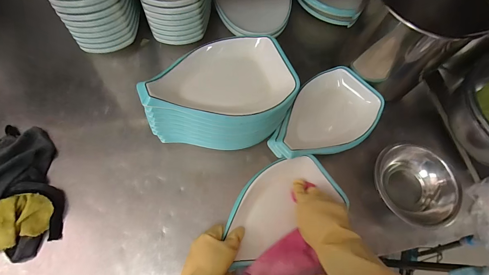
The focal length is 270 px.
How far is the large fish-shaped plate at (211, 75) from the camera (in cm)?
47.3
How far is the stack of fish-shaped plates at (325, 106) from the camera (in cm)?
56.9
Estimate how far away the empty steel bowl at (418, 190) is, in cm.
54.8
